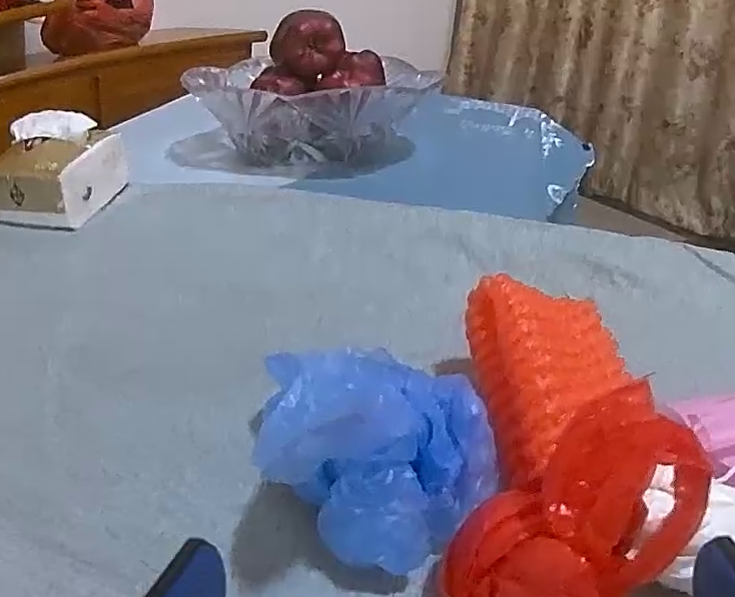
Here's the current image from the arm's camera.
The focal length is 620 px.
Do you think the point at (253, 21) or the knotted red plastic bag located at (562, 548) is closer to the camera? The knotted red plastic bag located at (562, 548) is nearer.
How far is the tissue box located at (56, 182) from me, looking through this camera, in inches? 17.0 in or so.
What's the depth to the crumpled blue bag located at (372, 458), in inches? Depth: 7.0 in.
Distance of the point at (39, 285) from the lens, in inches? Its depth is about 14.5 in.
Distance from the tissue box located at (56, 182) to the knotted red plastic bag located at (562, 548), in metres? Approximately 0.441 m.
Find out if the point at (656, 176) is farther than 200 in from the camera Nope.
